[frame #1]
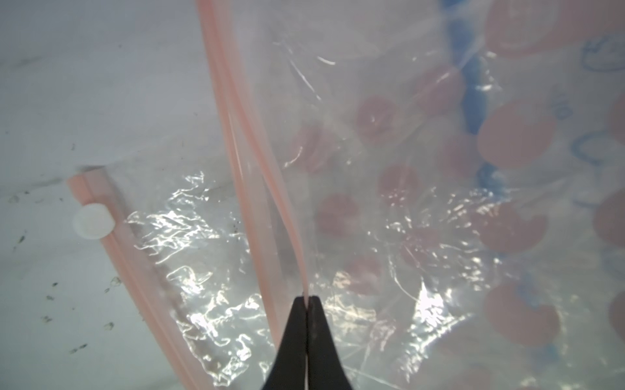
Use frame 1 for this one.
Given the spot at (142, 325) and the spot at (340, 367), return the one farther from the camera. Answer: spot at (142, 325)
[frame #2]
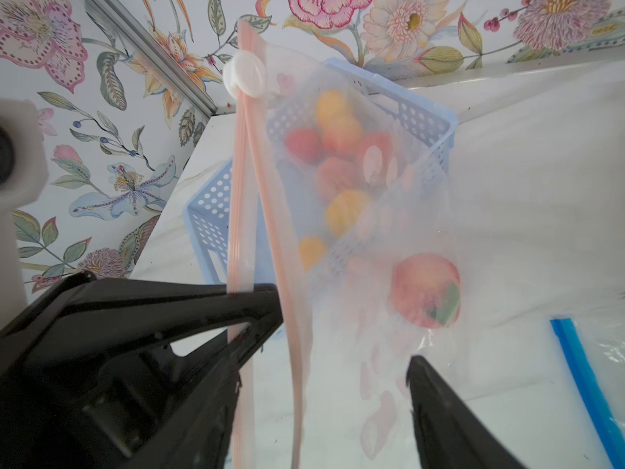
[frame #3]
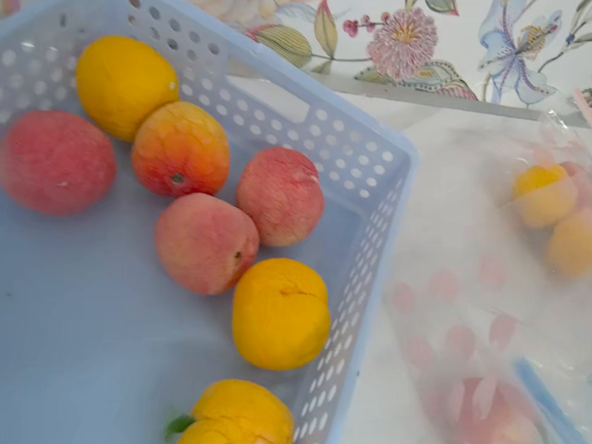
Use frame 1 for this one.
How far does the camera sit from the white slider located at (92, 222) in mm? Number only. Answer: 107
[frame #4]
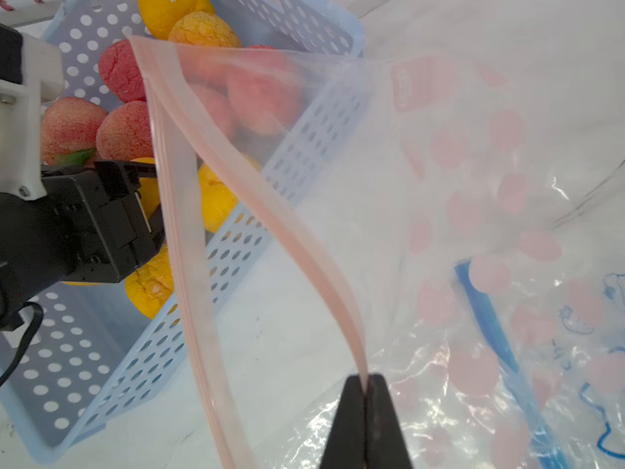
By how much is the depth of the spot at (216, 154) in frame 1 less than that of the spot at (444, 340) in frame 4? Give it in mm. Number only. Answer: 131
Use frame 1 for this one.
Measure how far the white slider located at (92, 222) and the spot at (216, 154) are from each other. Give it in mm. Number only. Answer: 68
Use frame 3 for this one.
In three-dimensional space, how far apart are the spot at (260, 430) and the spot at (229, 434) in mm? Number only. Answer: 15
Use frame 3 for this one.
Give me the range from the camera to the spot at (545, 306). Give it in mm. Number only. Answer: 385
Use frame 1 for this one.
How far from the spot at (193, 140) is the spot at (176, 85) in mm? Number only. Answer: 24
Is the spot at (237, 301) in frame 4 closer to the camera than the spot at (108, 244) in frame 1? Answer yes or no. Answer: No
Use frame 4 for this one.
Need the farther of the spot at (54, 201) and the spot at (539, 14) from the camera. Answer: spot at (539, 14)
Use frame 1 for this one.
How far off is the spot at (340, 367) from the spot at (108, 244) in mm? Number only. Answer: 119
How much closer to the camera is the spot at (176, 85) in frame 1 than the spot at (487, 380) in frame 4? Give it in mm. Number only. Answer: 123
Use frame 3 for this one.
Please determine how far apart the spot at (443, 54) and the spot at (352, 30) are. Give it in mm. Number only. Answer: 133
